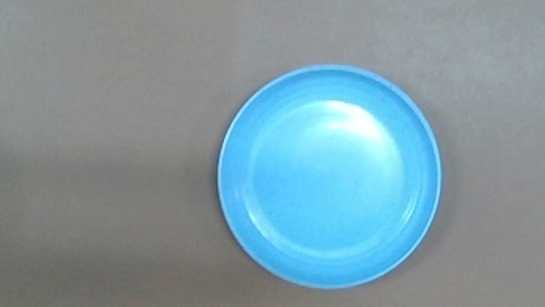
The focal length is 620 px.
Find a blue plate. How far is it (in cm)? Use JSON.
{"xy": [329, 175], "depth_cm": 56.1}
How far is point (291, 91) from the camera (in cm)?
53.9
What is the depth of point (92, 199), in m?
0.57
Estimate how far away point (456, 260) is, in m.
0.58
